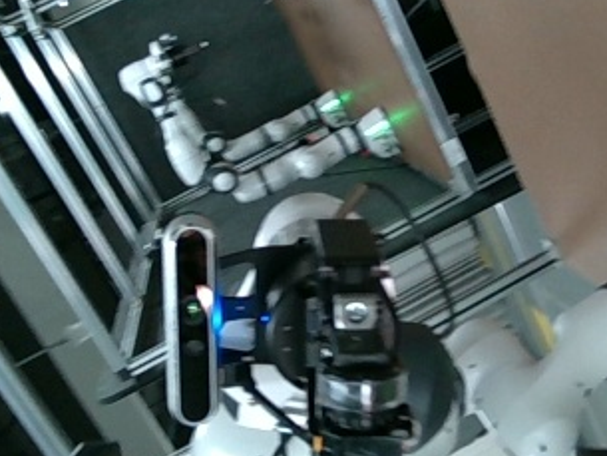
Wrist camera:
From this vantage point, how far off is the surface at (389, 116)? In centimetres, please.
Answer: 284.8 cm
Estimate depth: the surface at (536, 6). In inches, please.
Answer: 46.4 in
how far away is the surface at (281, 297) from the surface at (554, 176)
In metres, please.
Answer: 1.177 m
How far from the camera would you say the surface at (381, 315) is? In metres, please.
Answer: 0.417 m
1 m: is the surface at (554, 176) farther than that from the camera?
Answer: yes
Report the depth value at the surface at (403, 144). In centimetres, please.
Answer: 287.4 cm
